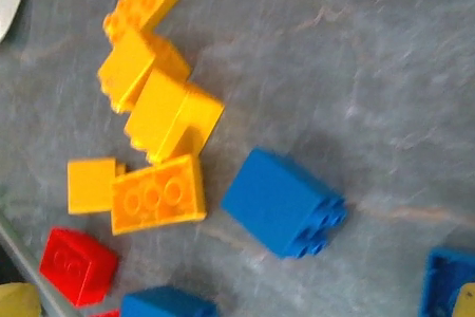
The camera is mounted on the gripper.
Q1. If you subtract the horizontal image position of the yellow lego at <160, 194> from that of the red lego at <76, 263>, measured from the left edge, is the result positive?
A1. No

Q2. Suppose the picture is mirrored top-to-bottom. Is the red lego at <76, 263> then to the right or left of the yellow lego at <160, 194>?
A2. Left

